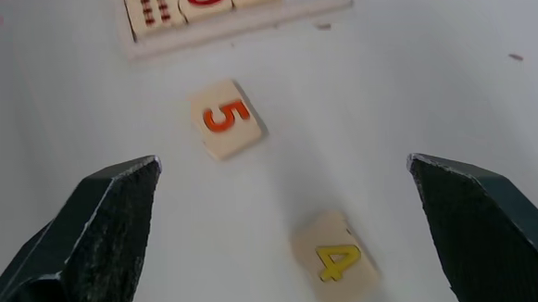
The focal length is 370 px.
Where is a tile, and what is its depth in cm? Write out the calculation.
Location: (339, 268)
Endpoints: (311, 223), (355, 299)
Size in the image = sqrt((355 - 311)**2 + (299 - 223)**2) = 88 px
True size ~ 3.7 cm
Distance = focal length * true size / size in the image = 370 * 3.7 / 88 = 15.6 cm
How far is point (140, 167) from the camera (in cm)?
9.0
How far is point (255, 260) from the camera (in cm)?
16.3
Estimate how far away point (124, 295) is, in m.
0.074
